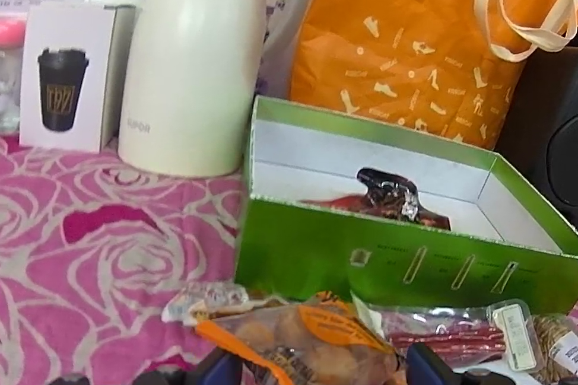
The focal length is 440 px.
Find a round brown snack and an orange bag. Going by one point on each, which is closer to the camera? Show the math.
Round brown snack: pixel (335, 369), depth: about 13.8 cm
Orange bag: pixel (404, 16), depth: about 41.3 cm
Compare the depths: 13.8 < 41.3
Answer: round brown snack
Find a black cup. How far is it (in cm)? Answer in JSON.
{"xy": [61, 66], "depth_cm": 33.5}
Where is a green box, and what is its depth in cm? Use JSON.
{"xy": [513, 246], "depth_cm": 28.4}
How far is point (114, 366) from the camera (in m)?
0.19
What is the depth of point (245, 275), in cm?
26.7
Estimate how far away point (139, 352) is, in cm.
20.3
